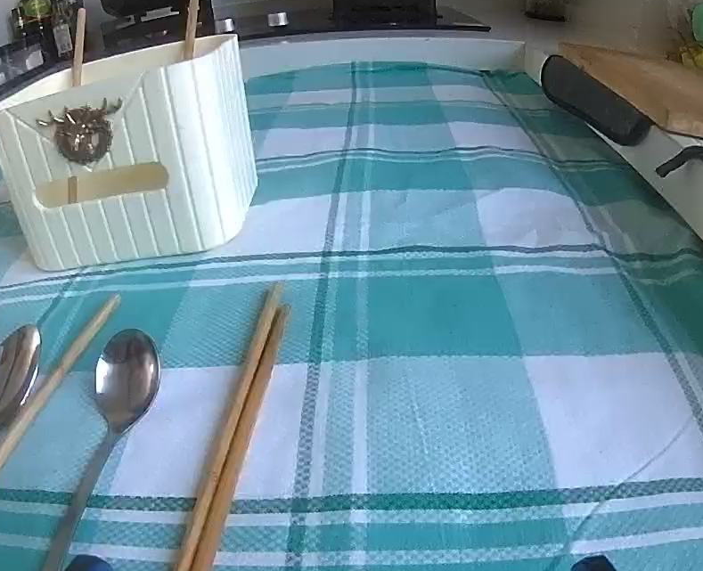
### is the camera less than 40 centimetres away from the point at <399, 254>
[1] Yes [2] No
1

### The point at <85, 149> to the point at <445, 550>, how far?
[1] 17.5 centimetres [2] 29.0 centimetres
2

### Let me check the distance from the point at <643, 395> to the point at <78, 352>.
[1] 28.1 centimetres [2] 16.6 centimetres
1

### Given the point at <445, 550> and the point at <643, 395>, return the one farther from the camera.
[1] the point at <445, 550> [2] the point at <643, 395>
2

### depth from camera for the point at <653, 53>
[1] 75.3 centimetres [2] 106.2 centimetres
1

